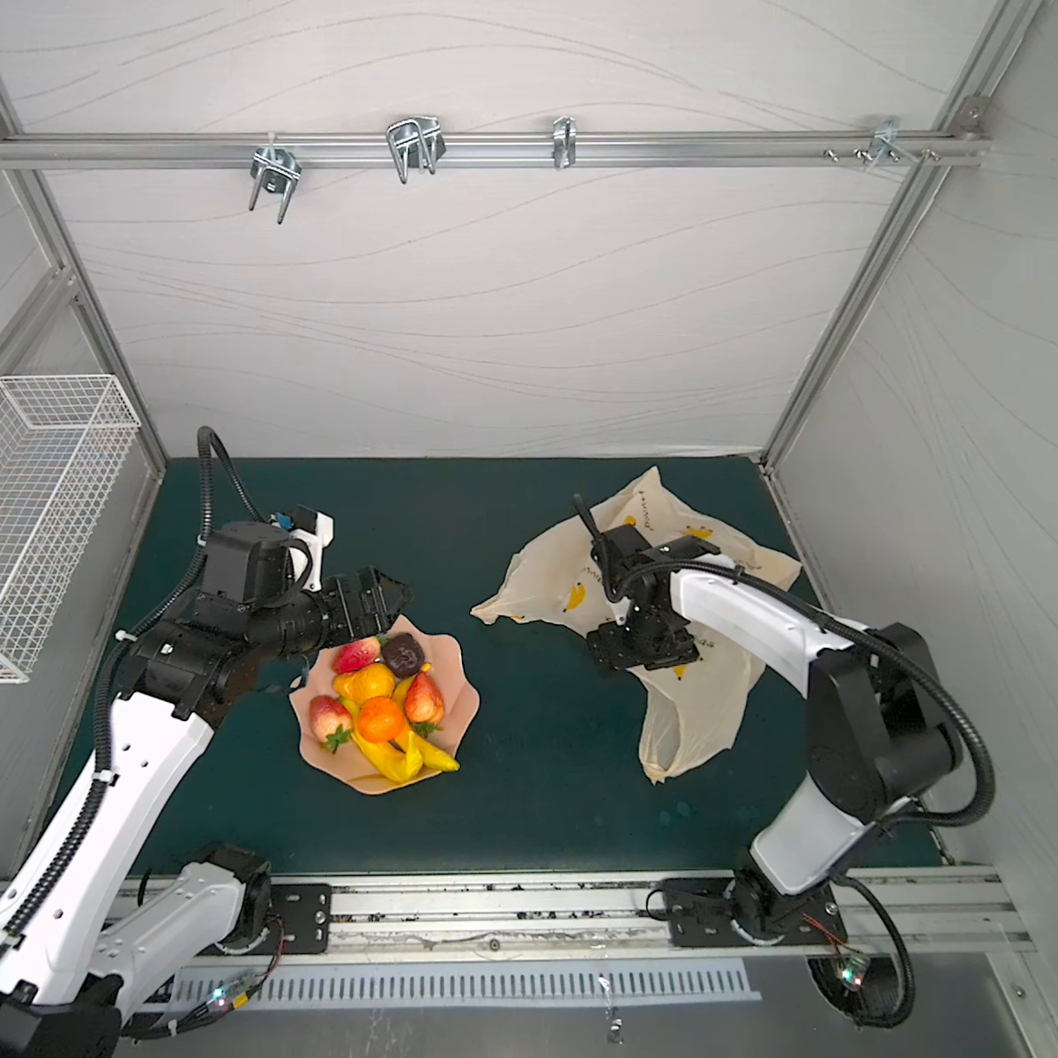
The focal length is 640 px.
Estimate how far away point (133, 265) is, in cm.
96.9
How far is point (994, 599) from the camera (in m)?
0.79
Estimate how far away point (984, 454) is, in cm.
80.4
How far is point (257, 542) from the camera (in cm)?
53.1
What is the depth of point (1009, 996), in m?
0.71
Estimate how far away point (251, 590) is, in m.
0.54
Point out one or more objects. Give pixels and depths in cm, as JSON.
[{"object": "orange fruit", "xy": [380, 719], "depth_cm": 83.0}, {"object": "yellow mango fruit", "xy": [375, 681], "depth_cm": 87.9}, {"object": "dark brown mangosteen fruit", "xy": [404, 655], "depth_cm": 89.6}, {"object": "aluminium crossbar rail", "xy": [459, 147], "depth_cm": 80.8}, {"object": "small metal bracket", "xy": [564, 147], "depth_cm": 80.1}, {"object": "metal bolt clamp", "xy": [883, 145], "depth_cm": 79.1}]
